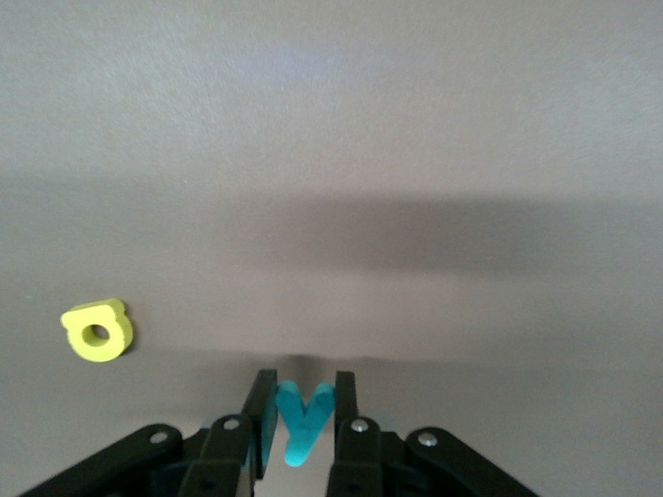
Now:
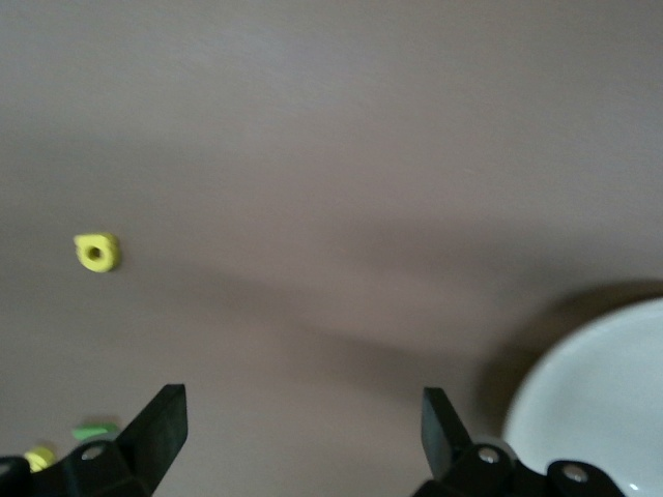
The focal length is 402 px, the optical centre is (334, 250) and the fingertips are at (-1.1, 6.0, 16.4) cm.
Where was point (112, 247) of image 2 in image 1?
[122, 319]
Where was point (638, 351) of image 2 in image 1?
out of view
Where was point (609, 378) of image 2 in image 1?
out of view
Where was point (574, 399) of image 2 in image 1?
out of view
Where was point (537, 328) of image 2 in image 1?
out of view
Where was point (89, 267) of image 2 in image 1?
[89, 357]
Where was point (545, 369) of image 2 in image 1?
out of view
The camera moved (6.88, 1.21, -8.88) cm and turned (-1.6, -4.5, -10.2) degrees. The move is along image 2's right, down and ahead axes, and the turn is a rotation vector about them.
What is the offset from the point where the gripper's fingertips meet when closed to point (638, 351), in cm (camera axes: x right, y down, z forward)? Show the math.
Match in image 1: out of view, so can't triangulate
Estimated depth: about 23.3 cm
Right of the camera: about 17.9 cm
Down from the camera: about 6.0 cm
Offset = (right, down, depth) - fingertips = (17.9, 6.0, 23.3) - (-1.1, 6.0, 16.4) = (19.0, 0.0, 6.9) cm
Between the fingers? no
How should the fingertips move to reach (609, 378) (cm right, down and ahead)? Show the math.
Match in image 1: out of view, so can't triangulate
Estimated depth: about 23.9 cm
Right of the camera: about 16.6 cm
Down from the camera: about 7.7 cm
Offset = (right, down, depth) - fingertips = (16.6, 7.7, 23.9) - (-1.1, 6.0, 16.4) = (17.7, 1.7, 7.5) cm
Between the fingers? no
